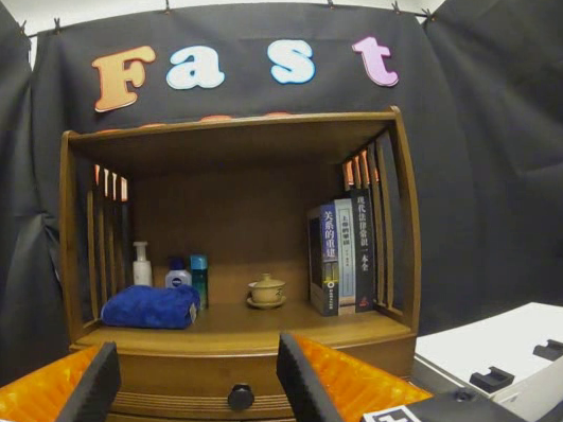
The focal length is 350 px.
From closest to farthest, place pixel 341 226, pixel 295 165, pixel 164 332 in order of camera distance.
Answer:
pixel 164 332 → pixel 341 226 → pixel 295 165

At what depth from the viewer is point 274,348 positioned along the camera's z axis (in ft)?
1.675

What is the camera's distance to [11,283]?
3.120 ft

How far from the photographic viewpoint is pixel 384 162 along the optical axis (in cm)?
68.4

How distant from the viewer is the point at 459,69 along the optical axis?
1.400 metres

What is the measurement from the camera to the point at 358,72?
55.93 inches

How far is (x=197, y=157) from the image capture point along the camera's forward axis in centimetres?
73.6

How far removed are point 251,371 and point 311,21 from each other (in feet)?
5.487

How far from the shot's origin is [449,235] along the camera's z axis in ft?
4.265

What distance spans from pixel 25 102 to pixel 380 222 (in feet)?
4.929

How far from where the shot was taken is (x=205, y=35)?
141.0 centimetres

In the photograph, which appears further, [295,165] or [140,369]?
[295,165]

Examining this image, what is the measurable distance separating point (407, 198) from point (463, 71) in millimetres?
1293

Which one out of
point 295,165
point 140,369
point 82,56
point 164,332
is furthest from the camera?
point 82,56

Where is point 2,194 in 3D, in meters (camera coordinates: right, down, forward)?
(-1.007, -0.066, 0.972)

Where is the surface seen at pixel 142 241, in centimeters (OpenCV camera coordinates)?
(-37.0, 9.6, 87.9)

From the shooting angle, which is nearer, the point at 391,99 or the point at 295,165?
the point at 295,165

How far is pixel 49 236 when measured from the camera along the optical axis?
3.861 feet

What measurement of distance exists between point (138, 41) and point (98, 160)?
1.109 m

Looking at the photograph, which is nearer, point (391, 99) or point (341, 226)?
point (341, 226)

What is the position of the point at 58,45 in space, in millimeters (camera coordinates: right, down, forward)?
(-1078, -998, 1313)

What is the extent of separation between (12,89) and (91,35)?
0.567 m

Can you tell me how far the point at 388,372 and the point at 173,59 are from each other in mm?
1531
